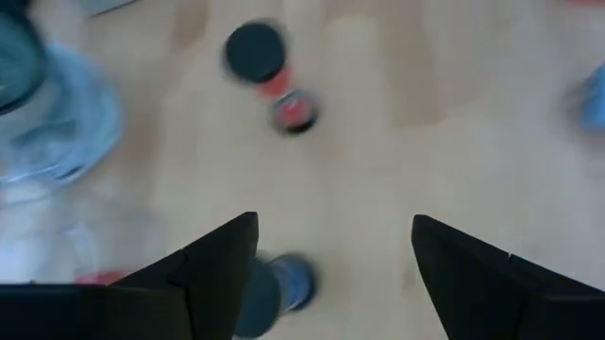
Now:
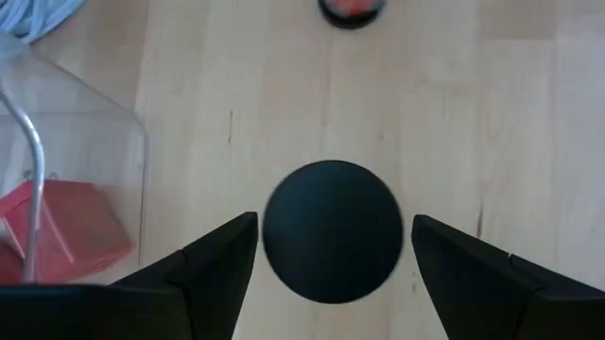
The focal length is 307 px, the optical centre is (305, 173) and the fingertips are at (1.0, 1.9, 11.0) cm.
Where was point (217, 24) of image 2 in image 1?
[206, 142]
